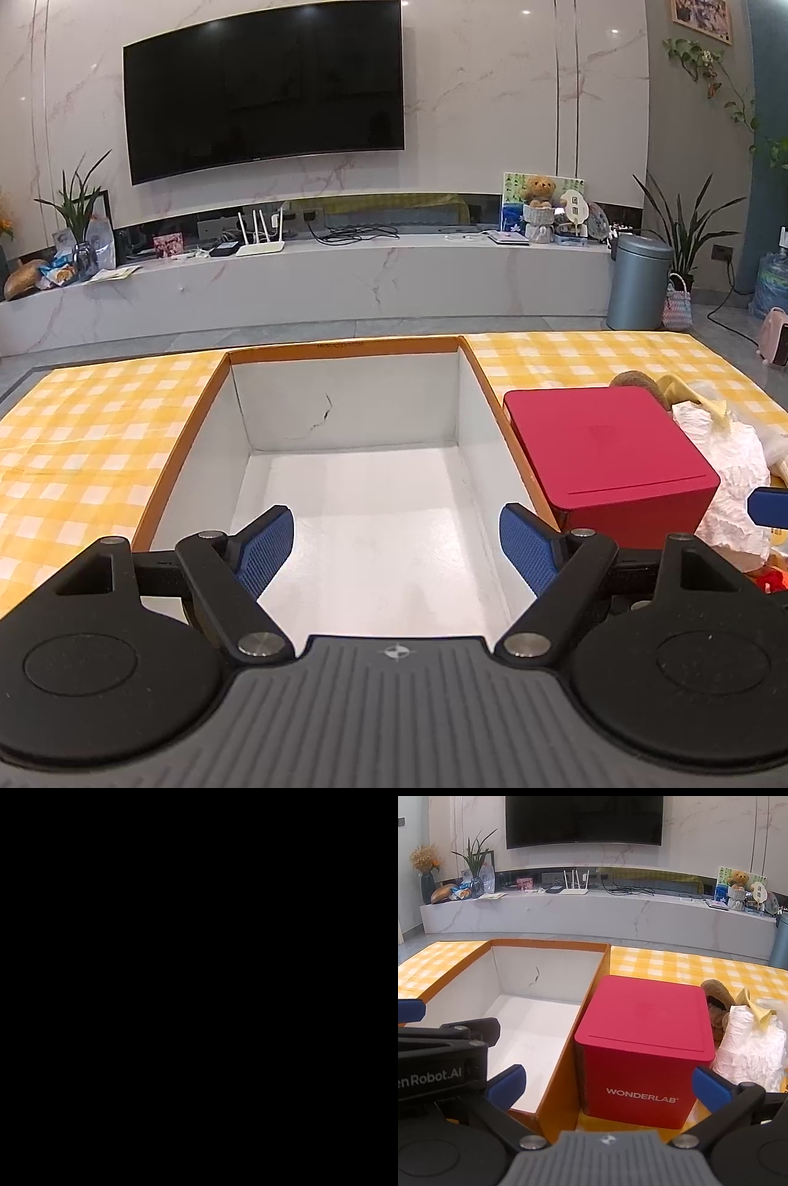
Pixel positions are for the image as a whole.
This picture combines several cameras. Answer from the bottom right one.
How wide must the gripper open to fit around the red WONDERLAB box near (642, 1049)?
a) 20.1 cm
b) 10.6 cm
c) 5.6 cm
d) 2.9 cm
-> b
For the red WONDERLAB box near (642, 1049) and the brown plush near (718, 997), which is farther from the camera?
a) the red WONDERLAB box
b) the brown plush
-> b
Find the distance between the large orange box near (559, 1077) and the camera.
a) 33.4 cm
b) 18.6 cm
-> b
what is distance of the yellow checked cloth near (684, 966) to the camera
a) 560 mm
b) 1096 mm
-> a
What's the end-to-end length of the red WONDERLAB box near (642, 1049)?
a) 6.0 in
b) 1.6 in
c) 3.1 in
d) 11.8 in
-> a
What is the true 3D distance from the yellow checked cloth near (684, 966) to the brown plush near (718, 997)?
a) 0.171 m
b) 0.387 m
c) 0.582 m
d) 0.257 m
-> d
